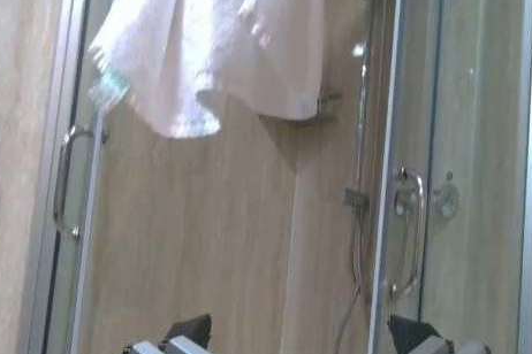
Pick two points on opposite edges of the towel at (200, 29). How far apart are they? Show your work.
True size: about 29.3 cm
Edge pixels: (100, 29), (323, 29)
Size in the image = 323 - 100 = 223 px
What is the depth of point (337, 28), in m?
1.438
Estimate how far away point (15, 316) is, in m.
0.971
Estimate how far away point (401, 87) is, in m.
0.598
